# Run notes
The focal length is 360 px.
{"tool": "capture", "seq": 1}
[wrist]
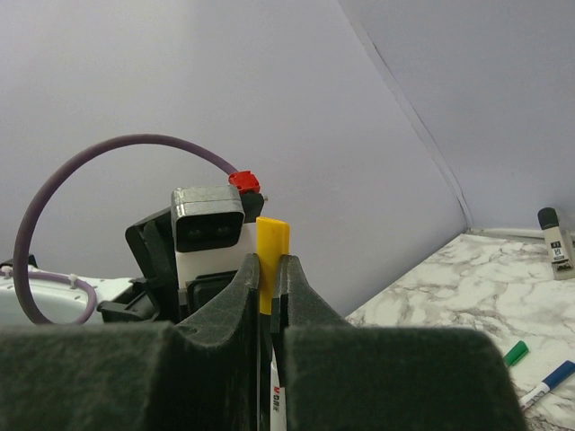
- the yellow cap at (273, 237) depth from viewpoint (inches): 5.3
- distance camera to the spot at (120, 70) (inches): 27.4
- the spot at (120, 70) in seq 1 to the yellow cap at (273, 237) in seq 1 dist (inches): 28.2
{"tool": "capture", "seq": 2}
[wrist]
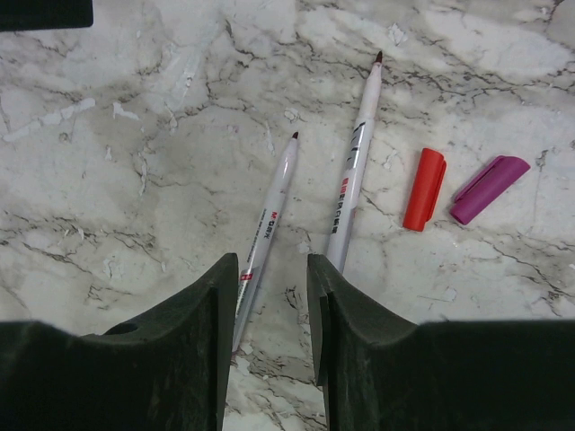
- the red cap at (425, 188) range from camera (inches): 7.0
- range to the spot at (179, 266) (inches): 8.0
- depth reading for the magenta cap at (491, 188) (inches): 6.9
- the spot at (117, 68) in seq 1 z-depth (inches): 27.4
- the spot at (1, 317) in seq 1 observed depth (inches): 14.9
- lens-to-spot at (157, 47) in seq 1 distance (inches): 28.0
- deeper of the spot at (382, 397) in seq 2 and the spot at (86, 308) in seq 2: spot at (86, 308) in seq 2
